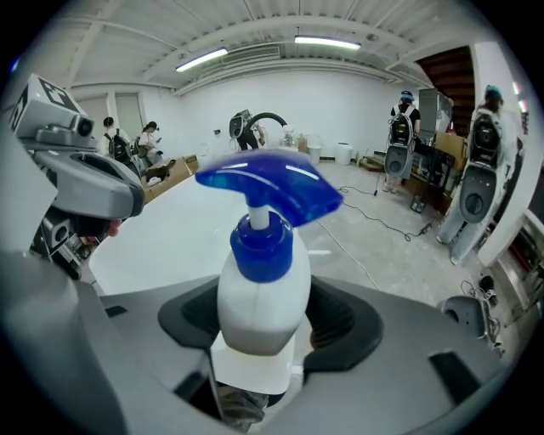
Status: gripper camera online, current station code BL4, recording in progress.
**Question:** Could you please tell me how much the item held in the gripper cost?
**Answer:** I'm sorry, but the photo doesn't show what it cost.

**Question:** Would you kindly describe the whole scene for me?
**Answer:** This is a wide fisheye view of a bright, white-walled room, with a white bottle with a blue pump top held between dark gripper jaws in the foreground. Several people wearing backpack-like gear stand around the room, and cables run across the pale floor. Long ceiling lights shine overhead, and assorted equipment and boxes sit along the sides.

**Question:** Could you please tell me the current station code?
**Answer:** The station code is BL4.

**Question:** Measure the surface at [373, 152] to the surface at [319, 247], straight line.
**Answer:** ~3.79m

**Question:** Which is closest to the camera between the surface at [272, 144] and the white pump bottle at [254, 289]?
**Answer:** The white pump bottle at [254, 289]

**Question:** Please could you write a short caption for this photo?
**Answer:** A gripper holds a blue-topped white bottle in a bright workspace where people wear backpack-like gear.

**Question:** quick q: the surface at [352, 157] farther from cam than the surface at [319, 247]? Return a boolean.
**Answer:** True

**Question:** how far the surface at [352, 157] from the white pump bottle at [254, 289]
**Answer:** ~4.08m

